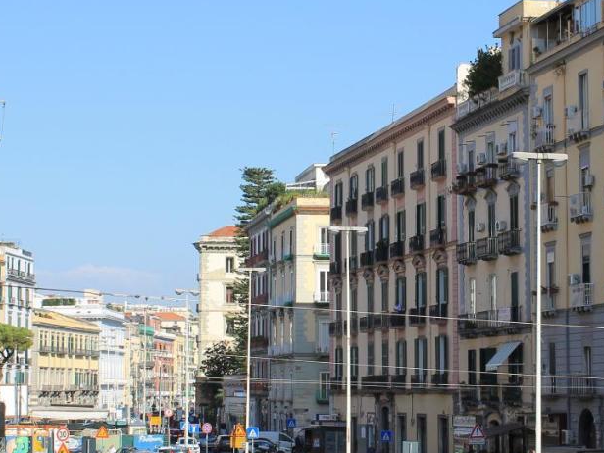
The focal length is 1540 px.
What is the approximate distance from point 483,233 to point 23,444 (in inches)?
958

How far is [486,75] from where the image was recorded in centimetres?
7634

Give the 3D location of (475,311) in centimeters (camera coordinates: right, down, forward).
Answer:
(825, 404, 7341)

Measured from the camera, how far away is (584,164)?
6030 cm

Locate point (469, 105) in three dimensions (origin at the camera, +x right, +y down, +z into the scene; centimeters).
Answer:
(809, -586, 7430)

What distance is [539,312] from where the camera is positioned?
47254 millimetres

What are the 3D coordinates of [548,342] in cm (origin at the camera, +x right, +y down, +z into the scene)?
(1025, 483, 6389)

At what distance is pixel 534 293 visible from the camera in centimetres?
6567

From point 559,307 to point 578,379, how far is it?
3.51m

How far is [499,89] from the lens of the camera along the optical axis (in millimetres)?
70055

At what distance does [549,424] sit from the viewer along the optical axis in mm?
62509

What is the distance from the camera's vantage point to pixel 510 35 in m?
70.2

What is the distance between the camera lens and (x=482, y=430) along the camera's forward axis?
6772 cm

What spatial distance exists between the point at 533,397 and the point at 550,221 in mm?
7701

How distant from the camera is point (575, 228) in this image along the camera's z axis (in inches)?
2408
